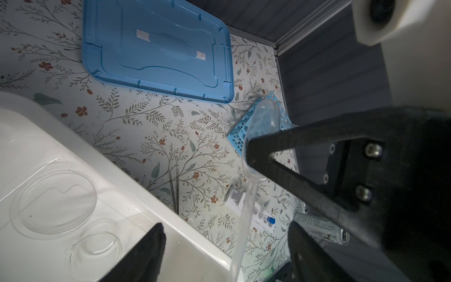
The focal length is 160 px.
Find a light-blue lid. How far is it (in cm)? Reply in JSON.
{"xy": [157, 45], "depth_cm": 36.5}
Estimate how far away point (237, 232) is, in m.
0.422
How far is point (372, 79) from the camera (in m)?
0.465
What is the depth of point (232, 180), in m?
0.437
